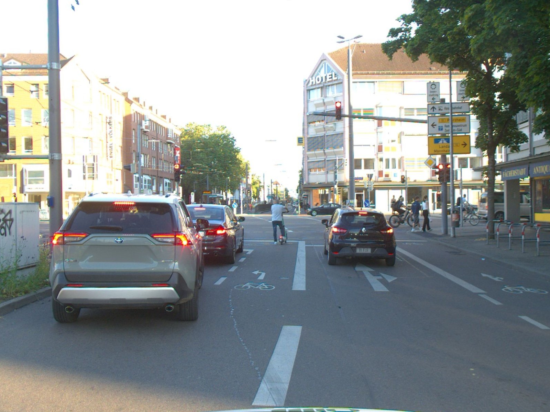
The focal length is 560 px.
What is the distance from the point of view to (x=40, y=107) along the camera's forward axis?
69.2m

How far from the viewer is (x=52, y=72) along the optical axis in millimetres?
11588

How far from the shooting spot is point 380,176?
6920 cm

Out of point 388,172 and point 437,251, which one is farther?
point 388,172

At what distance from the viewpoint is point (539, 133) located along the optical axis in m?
14.9

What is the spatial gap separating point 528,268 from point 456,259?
299 centimetres

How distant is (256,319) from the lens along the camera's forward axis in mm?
7734

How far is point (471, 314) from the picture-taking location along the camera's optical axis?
8.01 meters

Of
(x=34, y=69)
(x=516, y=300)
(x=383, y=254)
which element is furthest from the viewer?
(x=383, y=254)

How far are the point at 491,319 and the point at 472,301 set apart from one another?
159 centimetres

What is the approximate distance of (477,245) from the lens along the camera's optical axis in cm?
1909

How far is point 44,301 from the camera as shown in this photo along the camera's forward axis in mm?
9017

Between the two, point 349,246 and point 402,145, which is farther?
point 402,145

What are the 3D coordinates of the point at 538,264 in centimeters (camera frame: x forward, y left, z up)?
(1357, -651, -138)

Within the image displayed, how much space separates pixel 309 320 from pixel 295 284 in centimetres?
325

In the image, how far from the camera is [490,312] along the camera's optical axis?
828cm

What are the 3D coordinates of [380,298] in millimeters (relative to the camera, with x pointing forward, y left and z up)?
(9349, -1788, -1494)

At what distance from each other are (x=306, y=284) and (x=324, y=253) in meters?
6.64

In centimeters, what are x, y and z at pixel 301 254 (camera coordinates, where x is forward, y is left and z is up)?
(1707, -82, -142)

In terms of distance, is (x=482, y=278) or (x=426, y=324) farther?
(x=482, y=278)

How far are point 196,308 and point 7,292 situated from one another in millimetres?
3592

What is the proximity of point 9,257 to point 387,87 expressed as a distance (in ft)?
211

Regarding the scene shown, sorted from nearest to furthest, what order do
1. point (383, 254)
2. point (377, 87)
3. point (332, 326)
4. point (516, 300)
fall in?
point (332, 326), point (516, 300), point (383, 254), point (377, 87)
